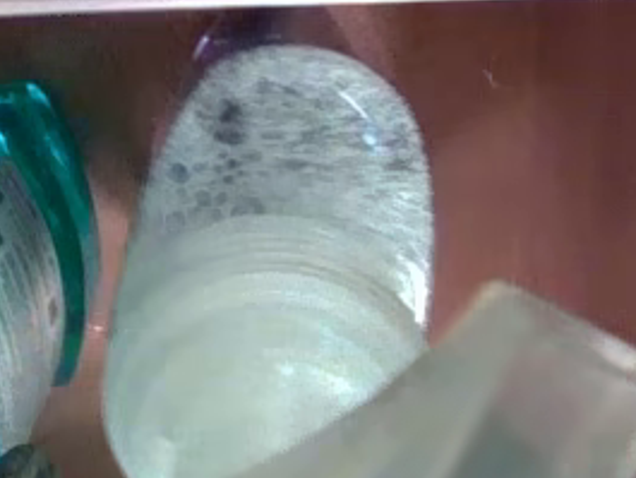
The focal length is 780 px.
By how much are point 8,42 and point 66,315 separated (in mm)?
76

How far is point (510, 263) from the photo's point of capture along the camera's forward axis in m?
0.233

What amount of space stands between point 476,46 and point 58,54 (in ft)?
0.362

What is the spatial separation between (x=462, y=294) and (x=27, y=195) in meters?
0.130

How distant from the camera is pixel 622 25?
0.172m

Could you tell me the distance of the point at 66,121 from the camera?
0.200 meters

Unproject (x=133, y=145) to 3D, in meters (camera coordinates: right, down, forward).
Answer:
(-0.051, -0.026, 0.210)

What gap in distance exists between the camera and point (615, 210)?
178 millimetres

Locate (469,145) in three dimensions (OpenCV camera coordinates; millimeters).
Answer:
(41, -26, 219)

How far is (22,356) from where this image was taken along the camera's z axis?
140 millimetres

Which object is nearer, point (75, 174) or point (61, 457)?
point (75, 174)

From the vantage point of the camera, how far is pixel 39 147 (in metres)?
0.176

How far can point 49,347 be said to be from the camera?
0.160 metres

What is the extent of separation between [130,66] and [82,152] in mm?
28

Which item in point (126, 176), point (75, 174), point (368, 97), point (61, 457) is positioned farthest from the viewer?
point (61, 457)

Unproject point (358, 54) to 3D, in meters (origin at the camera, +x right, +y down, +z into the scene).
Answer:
(0.010, -0.049, 0.206)

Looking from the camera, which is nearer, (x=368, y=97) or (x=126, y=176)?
(x=368, y=97)

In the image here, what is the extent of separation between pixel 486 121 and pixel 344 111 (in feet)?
0.375

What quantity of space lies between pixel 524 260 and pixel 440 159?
41 mm

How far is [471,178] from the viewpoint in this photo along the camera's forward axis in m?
0.222

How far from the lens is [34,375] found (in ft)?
0.481

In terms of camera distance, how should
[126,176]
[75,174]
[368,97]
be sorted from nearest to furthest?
[368,97] < [75,174] < [126,176]
